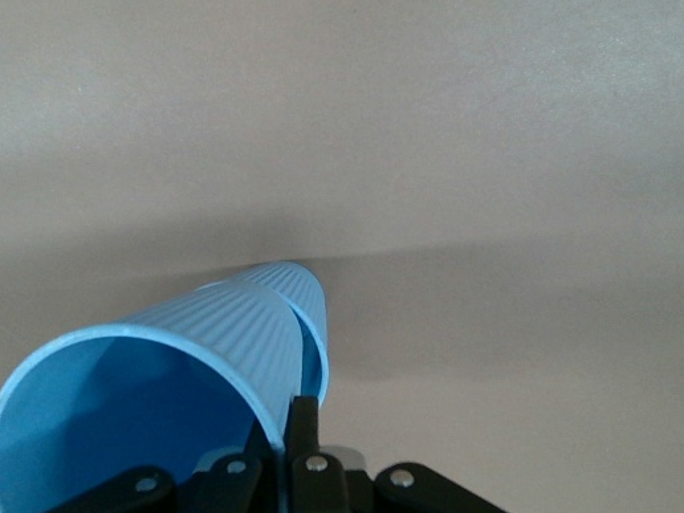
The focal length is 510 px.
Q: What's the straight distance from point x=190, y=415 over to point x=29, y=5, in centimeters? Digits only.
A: 28.6
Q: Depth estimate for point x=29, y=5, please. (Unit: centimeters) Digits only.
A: 31.5
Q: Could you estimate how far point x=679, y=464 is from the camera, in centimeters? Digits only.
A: 34.2
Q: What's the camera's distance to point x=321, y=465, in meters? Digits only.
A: 0.118
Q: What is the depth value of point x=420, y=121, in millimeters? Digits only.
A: 309
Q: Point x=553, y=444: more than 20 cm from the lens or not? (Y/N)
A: Y
